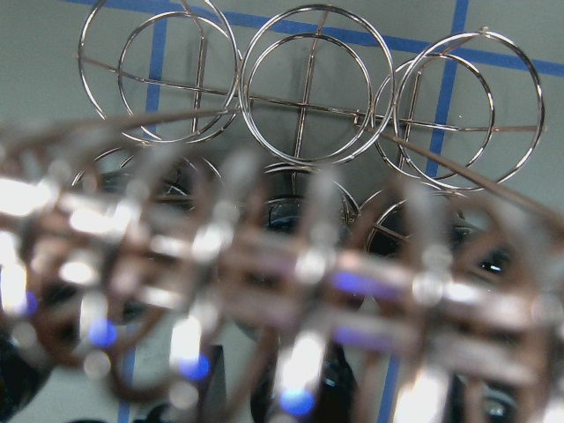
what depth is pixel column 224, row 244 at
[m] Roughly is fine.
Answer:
0.15 metres from the camera.
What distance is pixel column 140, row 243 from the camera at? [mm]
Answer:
Roughly 148 millimetres.
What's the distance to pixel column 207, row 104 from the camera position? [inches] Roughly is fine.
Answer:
Somewhere near 13 inches.
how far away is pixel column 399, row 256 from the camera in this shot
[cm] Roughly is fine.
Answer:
Maybe 21 centimetres.
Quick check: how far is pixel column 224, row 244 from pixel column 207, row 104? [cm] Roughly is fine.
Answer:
I get 21 centimetres.
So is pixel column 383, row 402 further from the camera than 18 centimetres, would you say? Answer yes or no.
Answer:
Yes.
